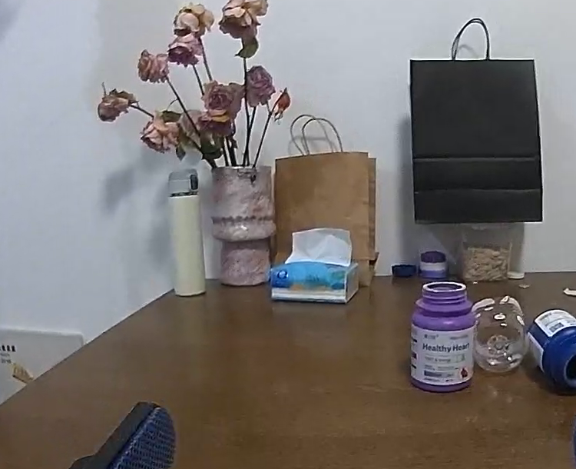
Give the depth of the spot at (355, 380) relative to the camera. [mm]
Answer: The spot at (355, 380) sits about 470mm away.
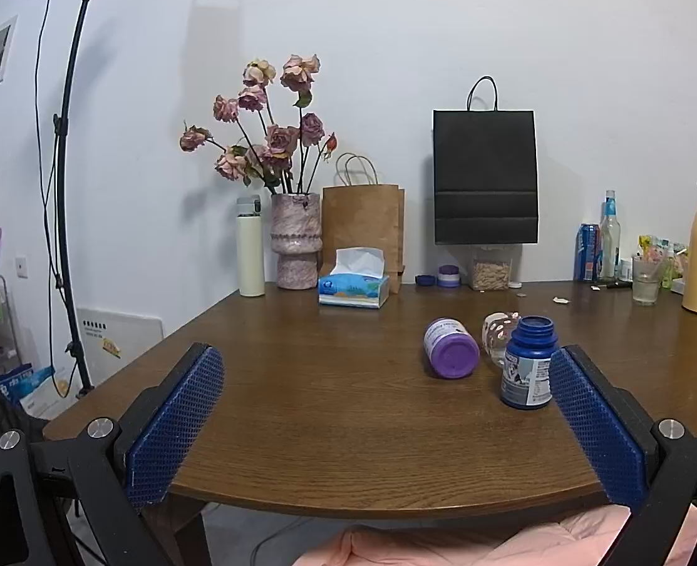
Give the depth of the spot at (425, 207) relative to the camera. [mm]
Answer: The spot at (425, 207) sits about 991mm away.
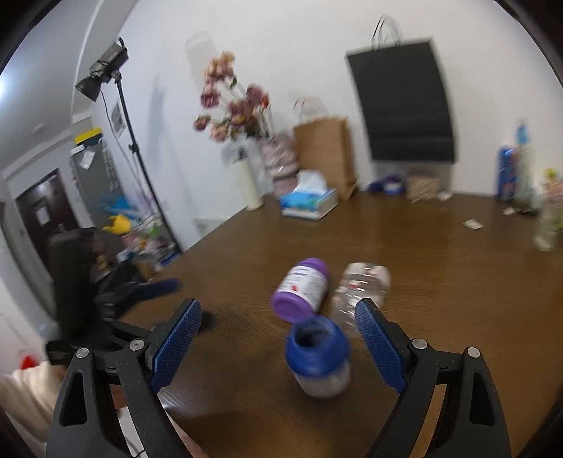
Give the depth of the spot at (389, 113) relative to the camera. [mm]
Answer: The spot at (389, 113) sits about 426mm away.
